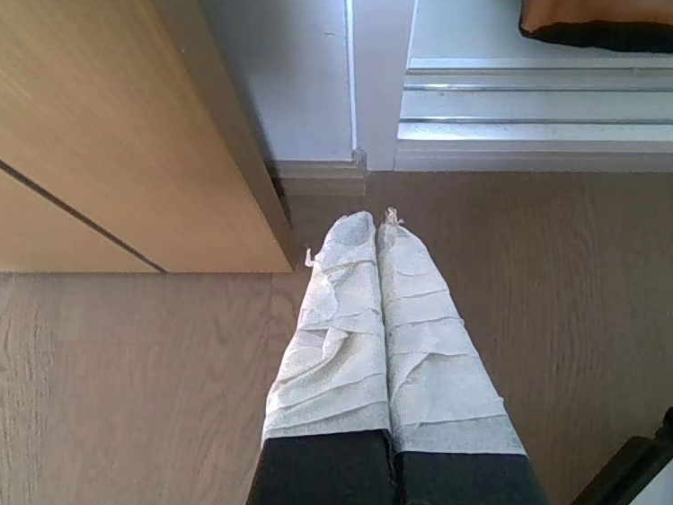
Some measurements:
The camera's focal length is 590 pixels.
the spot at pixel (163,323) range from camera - 27.6in
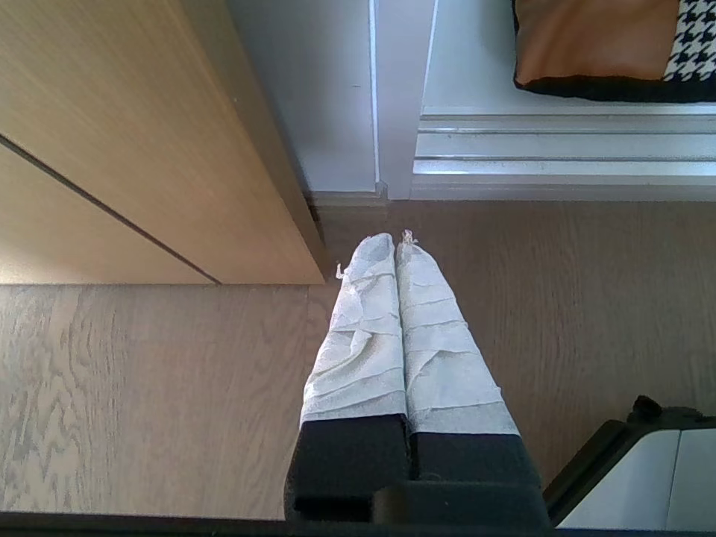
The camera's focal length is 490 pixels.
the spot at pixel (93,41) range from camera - 8.4in
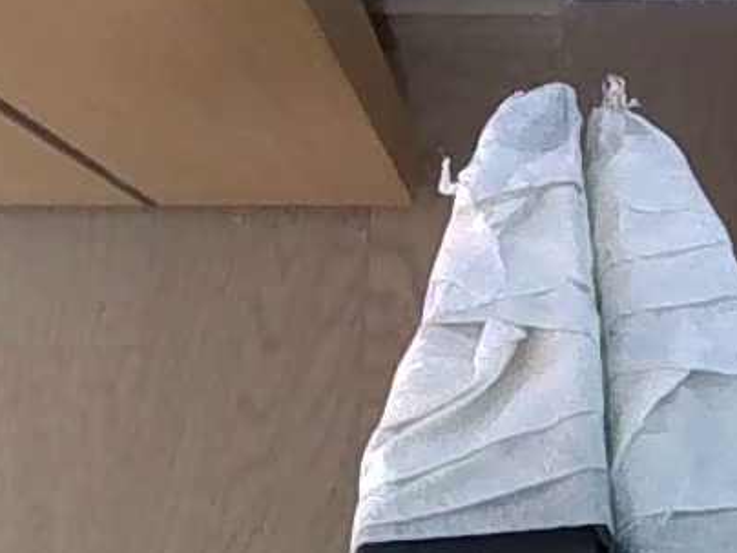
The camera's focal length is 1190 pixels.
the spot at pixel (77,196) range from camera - 27.4in
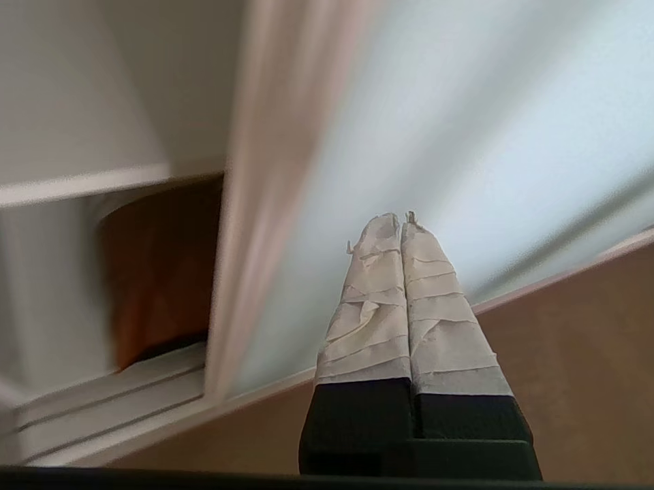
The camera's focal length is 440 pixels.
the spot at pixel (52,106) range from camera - 11.0in
